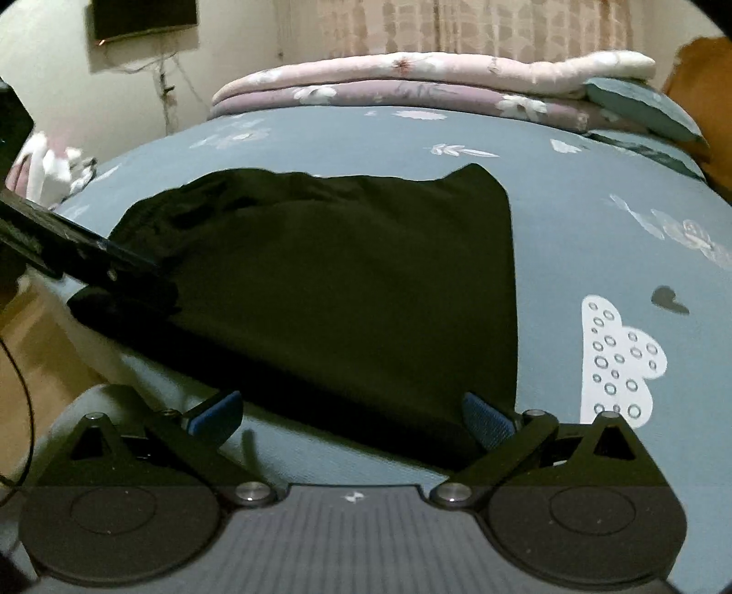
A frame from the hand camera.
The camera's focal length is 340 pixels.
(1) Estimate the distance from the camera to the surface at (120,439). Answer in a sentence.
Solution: In camera coordinates, the surface at (120,439) has a depth of 6.6 cm.
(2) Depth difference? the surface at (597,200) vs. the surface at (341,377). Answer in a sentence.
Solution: The camera's distance to the surface at (597,200) is greater than its distance to the surface at (341,377) by 20.0 cm.
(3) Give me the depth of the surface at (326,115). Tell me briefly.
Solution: The depth of the surface at (326,115) is 89.3 cm.
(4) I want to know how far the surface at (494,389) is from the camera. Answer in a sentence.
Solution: Relative to the camera, the surface at (494,389) sits at a depth of 15.5 cm.
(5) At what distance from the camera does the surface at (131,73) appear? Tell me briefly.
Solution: The depth of the surface at (131,73) is 125.3 cm.
